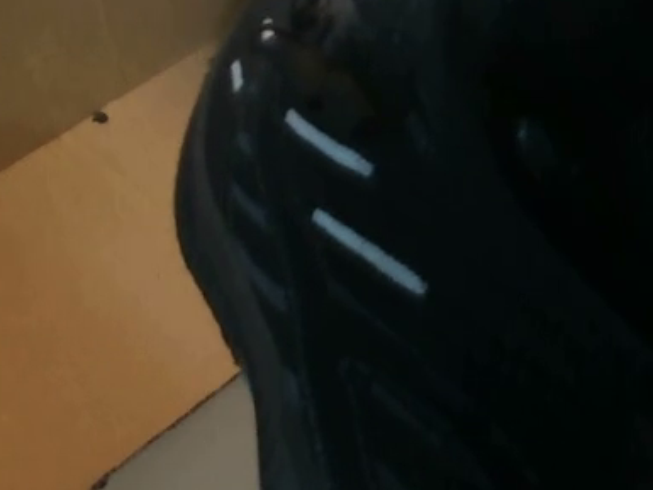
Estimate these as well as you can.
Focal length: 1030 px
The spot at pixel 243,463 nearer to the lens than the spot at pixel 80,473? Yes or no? yes
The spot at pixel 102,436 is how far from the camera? 38.0 cm
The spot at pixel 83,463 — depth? 37.4 cm
